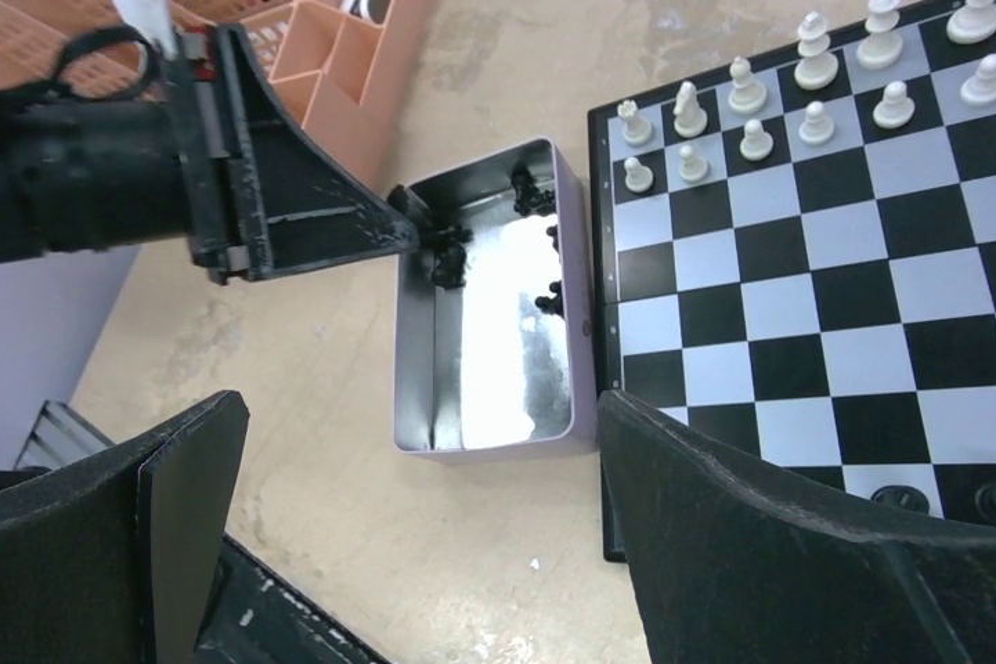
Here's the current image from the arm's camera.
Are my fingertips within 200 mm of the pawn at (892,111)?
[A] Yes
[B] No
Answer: B
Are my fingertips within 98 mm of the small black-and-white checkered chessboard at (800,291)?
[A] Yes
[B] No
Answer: B
